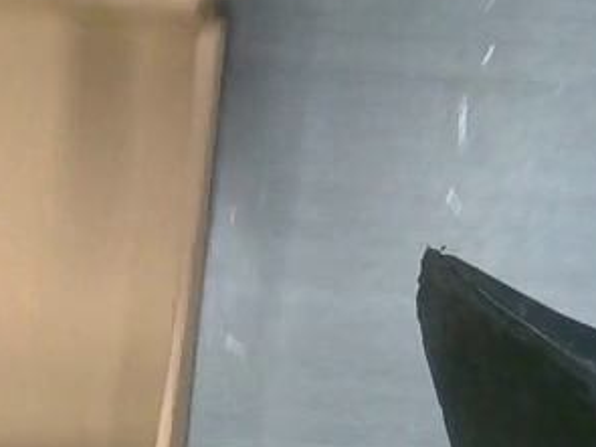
1. The spot at pixel (576, 352) vs the spot at pixel (439, 363), which is nearer the lens? Answer in a sentence.
In the depth comparison of the spot at pixel (576, 352) and the spot at pixel (439, 363), the closer one is the spot at pixel (576, 352).
2. Judge whether the spot at pixel (259, 83) lies more than 400 mm away from the camera. Reply YES or NO.
NO
3. What's the depth to the spot at pixel (53, 336)? Answer in a sentence.
The distance from the camera to the spot at pixel (53, 336) is 297 mm.
4. Distance of the spot at pixel (578, 17) from the lens? Answer in a sentence.
Judging by eye, the spot at pixel (578, 17) is 274 mm from the camera.
5. At what distance from the camera does the spot at pixel (419, 63) appear? Answer in a sentence.
In this image, the depth of the spot at pixel (419, 63) is roughly 276 mm.
6. Determine whether the spot at pixel (544, 183) is positioned at a distance of less than 130 mm from the camera. Reply YES or NO.
NO
7. The spot at pixel (578, 17) is how far from the spot at pixel (439, 363)? Answer in a sentence.
The spot at pixel (578, 17) lies at a distance from the spot at pixel (439, 363) of about 175 mm.
8. How far do you reckon the spot at pixel (419, 63) is from the spot at pixel (544, 183)? Answer in a sentence.
A straight line from the spot at pixel (419, 63) to the spot at pixel (544, 183) would be 61 mm long.
